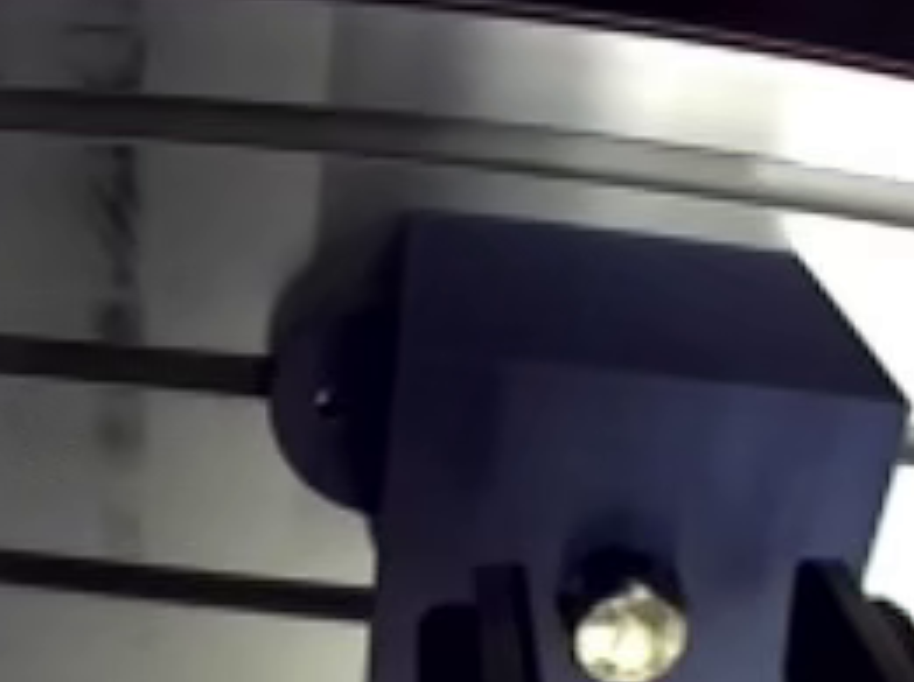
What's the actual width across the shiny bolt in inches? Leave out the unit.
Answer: 0.6
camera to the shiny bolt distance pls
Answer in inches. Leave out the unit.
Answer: 7.4
